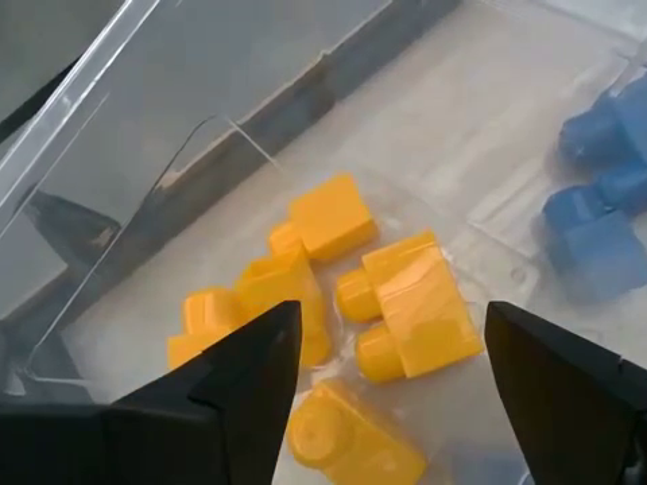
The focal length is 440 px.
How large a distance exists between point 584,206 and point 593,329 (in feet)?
0.216

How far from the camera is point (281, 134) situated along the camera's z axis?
0.285 meters

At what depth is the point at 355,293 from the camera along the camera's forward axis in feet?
0.739

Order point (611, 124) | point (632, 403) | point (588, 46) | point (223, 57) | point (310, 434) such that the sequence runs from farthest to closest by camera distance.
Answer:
point (223, 57)
point (588, 46)
point (611, 124)
point (310, 434)
point (632, 403)

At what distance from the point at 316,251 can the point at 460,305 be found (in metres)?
0.077

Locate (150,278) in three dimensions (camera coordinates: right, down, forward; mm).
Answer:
(-112, 23, 287)

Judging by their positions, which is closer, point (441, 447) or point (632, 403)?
point (632, 403)

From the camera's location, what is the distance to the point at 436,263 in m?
0.209

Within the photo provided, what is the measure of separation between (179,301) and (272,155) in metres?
0.110

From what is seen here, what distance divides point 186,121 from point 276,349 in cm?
21.1

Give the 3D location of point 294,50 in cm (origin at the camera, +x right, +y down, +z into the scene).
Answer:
(-1.9, -12.6, 28.8)

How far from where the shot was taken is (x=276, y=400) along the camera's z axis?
8.5 centimetres

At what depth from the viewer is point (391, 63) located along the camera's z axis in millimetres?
284

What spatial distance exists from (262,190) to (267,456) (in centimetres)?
21.8

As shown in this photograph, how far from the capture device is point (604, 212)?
0.674 feet

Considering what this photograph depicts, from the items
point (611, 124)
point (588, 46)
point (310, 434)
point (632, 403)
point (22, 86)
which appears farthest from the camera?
point (22, 86)

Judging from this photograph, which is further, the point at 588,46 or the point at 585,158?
the point at 588,46

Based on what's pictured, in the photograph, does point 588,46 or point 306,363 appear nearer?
point 306,363

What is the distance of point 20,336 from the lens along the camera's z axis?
0.908 ft

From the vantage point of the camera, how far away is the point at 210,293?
0.213m

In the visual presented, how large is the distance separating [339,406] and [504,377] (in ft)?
0.380

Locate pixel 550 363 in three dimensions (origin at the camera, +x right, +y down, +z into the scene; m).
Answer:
(0.040, 0.021, 0.074)

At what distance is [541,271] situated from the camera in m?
0.234
